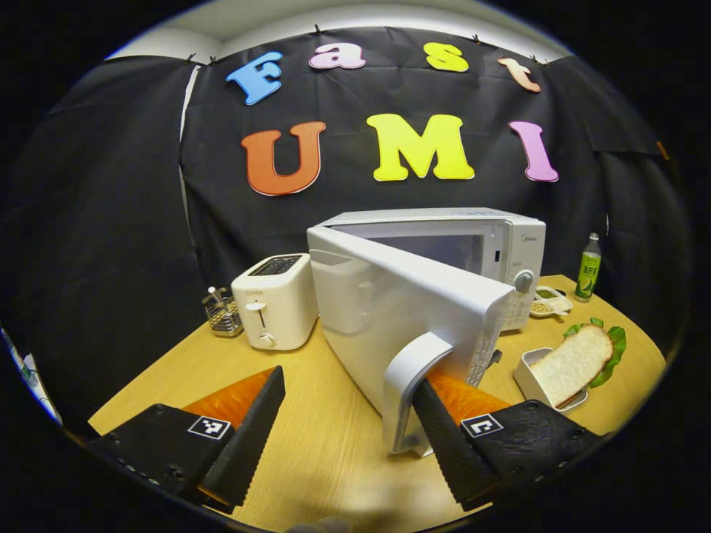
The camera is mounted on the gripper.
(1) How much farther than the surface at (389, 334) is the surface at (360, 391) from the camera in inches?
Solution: 4.8 inches
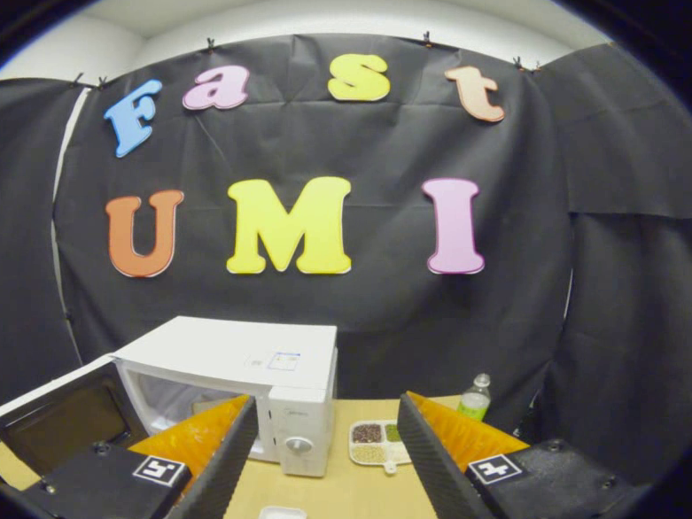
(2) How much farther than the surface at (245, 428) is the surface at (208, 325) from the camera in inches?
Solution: 20.2 inches
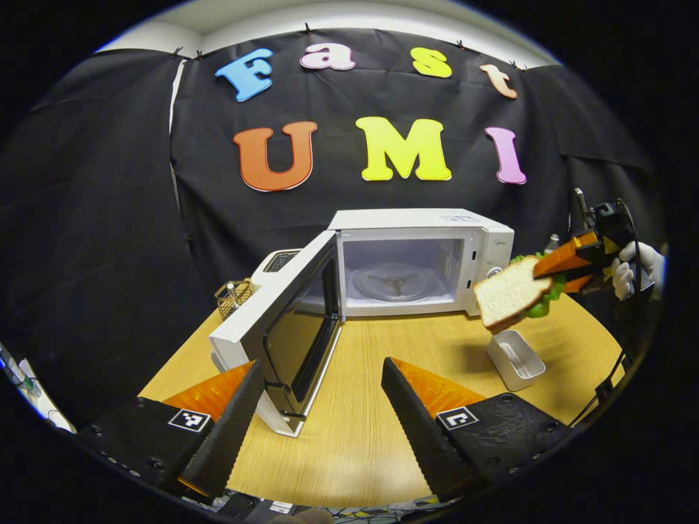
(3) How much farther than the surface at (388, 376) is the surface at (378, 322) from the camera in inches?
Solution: 15.5 inches
